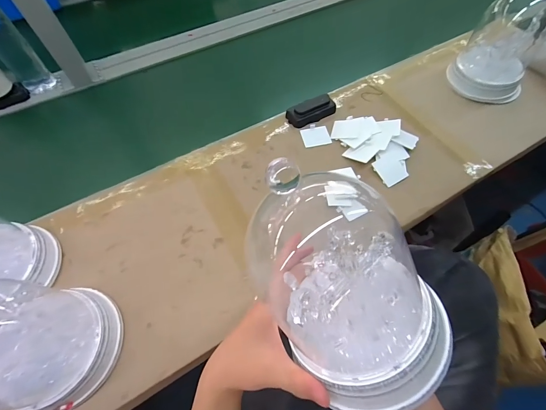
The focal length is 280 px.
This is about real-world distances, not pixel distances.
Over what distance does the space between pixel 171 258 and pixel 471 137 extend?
709 millimetres

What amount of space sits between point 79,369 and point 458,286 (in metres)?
0.580

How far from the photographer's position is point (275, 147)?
0.575 metres

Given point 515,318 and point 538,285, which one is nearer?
point 515,318

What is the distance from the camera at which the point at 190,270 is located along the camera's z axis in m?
0.456

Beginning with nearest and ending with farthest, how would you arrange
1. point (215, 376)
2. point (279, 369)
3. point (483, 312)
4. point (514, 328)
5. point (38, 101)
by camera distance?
point (279, 369), point (215, 376), point (483, 312), point (514, 328), point (38, 101)

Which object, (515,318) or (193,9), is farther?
(193,9)

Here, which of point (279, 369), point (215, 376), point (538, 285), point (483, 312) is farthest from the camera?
point (538, 285)

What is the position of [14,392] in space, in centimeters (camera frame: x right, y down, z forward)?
(-29.8, 21.6, 33.2)

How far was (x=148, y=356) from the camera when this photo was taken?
0.394 metres

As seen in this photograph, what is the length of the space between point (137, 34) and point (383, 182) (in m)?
0.988

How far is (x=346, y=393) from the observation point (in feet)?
0.726

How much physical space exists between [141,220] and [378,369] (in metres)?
0.427

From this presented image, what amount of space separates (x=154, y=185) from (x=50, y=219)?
0.172 m

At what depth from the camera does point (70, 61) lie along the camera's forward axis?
61.6 centimetres

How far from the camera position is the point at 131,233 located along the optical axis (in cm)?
48.2

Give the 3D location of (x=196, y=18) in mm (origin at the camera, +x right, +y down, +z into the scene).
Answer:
(-290, -707, 1078)

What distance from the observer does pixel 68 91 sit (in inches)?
25.90

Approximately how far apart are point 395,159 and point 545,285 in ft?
2.954

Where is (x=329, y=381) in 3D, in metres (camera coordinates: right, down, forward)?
(0.046, 0.144, 0.228)

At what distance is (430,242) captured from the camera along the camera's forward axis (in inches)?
44.45

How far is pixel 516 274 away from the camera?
0.550 m
